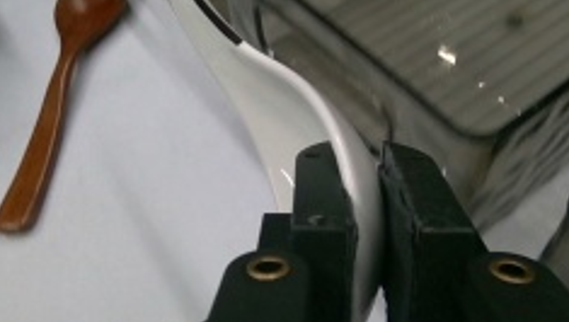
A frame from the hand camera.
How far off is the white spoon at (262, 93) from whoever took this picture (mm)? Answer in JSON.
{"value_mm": 119}

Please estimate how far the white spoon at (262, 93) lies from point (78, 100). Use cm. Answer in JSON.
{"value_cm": 18.6}

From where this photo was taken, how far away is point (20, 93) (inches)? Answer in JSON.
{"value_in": 11.1}

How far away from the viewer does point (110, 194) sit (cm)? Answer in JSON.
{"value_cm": 23.7}

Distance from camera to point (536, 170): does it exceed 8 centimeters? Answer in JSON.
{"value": true}

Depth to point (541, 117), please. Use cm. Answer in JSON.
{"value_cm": 14.9}

